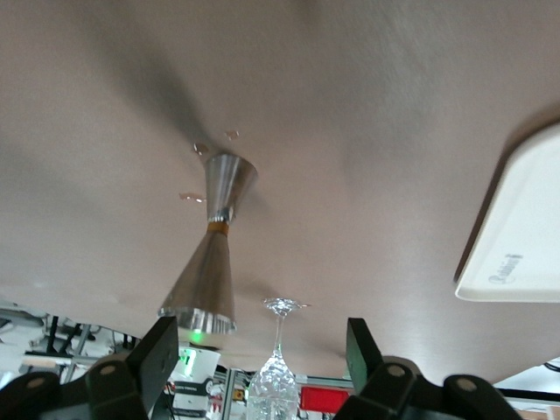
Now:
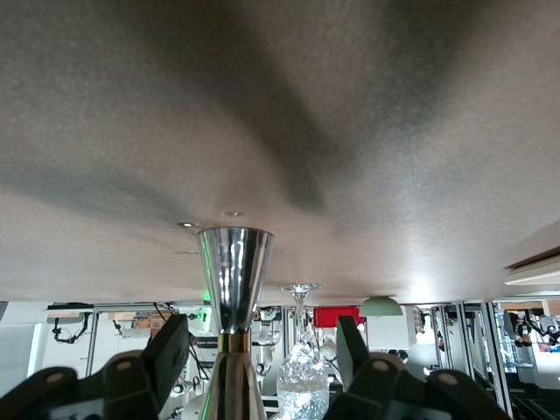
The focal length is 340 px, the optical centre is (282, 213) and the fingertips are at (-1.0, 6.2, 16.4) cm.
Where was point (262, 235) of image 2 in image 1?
[249, 170]
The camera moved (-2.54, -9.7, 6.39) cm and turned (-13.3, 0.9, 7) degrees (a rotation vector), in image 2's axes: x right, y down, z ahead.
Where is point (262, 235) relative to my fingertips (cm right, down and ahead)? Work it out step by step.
In image 1: (249, 170)
Lens distortion: small
Without the rotation = (249, 170) rotated by (13.3, -0.9, -7) degrees = (231, 91)
Shift in y = 91 - 235 = -144 px
Pixels from centre = 91 - 213 = -122 px
Depth = (focal length * move down - pixels from centre * move ahead) / shift = (340 * (-9.7) - (-122) * 6.39) / (-144) = (-3298 - (-779.58)) / (-144) = -2518.42 / (-144) = 17.5 cm
Right of the camera = (x - centre x) * depth / focal length = (262 - 282) * 17.5 / 340 = -1.0 cm
Down from the camera = (y - centre y) * depth / focal length = (235 - 213) * 17.5 / 340 = 1.1 cm
From the fingertips = (right, down, depth) - fingertips = (-1.0, 1.1, 17.5) - (-1.0, 6.2, 16.4) = (0.0, -5.1, 1.1) cm
Between the fingers? no
